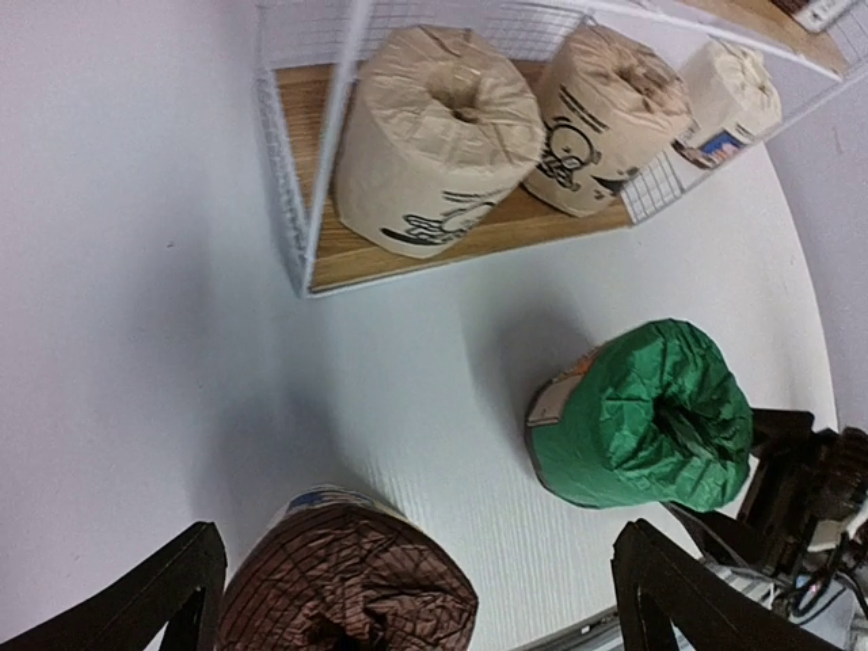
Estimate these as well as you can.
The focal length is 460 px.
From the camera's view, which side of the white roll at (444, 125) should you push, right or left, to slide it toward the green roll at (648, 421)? left
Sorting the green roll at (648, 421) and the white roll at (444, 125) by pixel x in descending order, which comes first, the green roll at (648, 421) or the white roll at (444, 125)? the green roll
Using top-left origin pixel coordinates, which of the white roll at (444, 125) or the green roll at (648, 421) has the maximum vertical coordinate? the green roll
